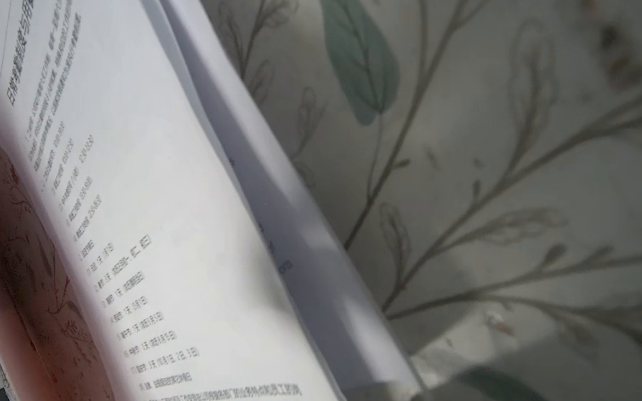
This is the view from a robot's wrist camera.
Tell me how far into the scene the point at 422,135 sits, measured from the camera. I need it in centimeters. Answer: About 7.5 centimeters
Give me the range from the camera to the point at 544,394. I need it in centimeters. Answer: About 7.4 centimeters
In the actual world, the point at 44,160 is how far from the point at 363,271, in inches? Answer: About 7.5 inches
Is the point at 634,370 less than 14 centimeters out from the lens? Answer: Yes
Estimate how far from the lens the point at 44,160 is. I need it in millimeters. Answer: About 189 millimeters
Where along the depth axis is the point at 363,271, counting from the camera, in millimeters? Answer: About 92 millimeters
